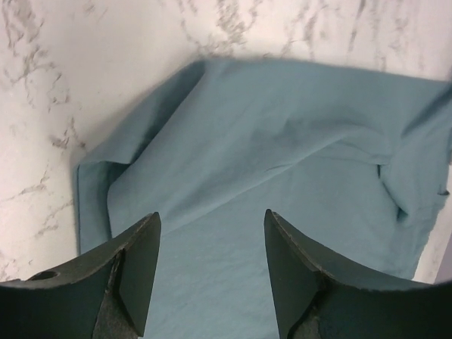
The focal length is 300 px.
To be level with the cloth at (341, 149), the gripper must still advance 19.7cm.
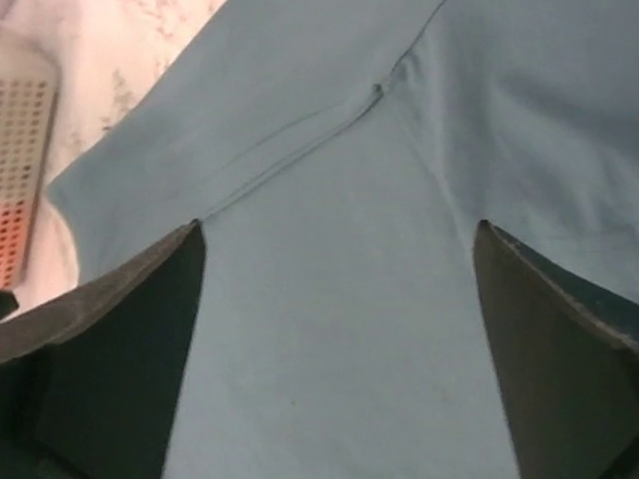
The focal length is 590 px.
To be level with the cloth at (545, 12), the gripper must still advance 12.0cm.
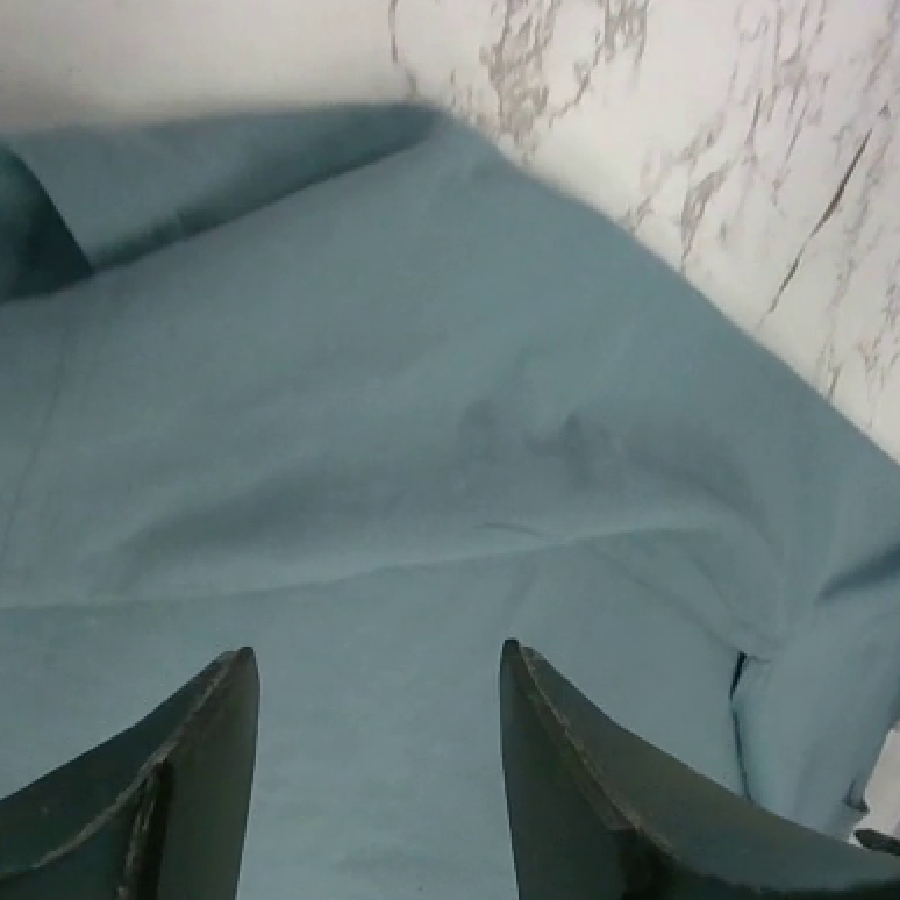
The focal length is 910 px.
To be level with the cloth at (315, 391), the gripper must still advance 12.1cm.
